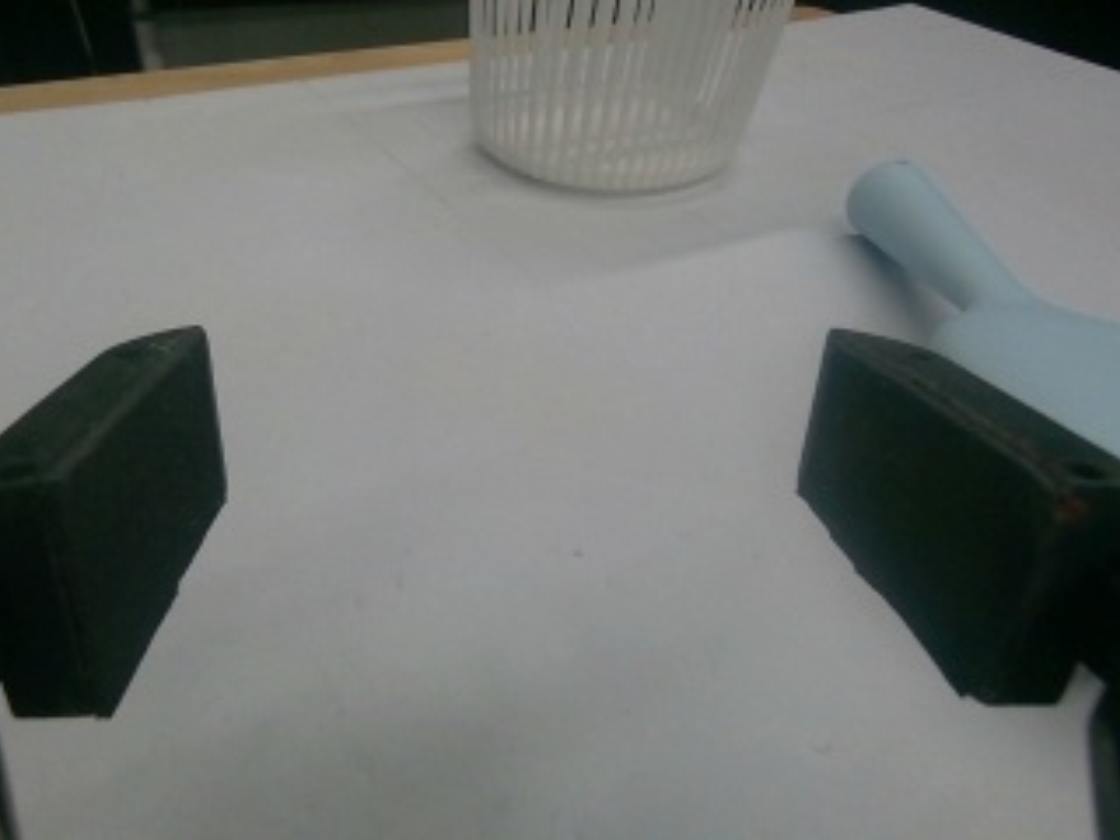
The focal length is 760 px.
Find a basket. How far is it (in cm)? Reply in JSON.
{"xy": [628, 85], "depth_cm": 29.3}
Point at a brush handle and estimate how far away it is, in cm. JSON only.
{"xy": [939, 246], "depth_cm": 25.0}
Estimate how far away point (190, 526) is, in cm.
9.2
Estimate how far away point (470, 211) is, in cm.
30.3
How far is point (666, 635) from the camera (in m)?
0.163
